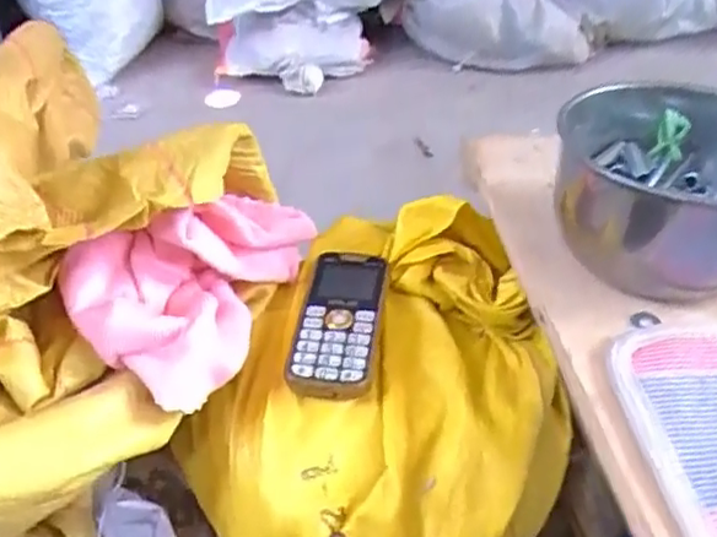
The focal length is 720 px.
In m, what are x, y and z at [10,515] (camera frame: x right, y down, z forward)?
(-0.195, 0.139, 0.414)

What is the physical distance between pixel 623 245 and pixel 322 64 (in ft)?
5.013

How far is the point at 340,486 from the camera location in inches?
17.56

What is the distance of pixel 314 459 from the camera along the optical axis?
1.482 ft

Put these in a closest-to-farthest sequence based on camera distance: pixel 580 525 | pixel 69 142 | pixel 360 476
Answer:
1. pixel 360 476
2. pixel 580 525
3. pixel 69 142

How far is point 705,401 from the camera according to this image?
0.384m

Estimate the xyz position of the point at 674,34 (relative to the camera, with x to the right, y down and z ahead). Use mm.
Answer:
(1094, -810, 2417)

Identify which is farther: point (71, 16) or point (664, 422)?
point (71, 16)

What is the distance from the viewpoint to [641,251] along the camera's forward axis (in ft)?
1.527

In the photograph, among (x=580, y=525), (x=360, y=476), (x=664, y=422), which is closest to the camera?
(x=664, y=422)

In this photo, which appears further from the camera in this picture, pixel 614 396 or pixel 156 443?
pixel 156 443

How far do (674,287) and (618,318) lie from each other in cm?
4.3

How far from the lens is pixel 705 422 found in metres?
0.373

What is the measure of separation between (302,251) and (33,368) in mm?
205

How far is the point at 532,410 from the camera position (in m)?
0.491

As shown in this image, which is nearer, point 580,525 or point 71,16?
point 580,525

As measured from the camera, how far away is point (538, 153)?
63.4cm

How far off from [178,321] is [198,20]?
1568mm

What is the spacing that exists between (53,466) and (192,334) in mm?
105

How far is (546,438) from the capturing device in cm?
48.0

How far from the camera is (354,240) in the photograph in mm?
596

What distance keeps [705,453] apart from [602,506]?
0.160 metres

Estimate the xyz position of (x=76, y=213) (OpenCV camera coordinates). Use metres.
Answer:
(-0.181, -0.035, 0.473)
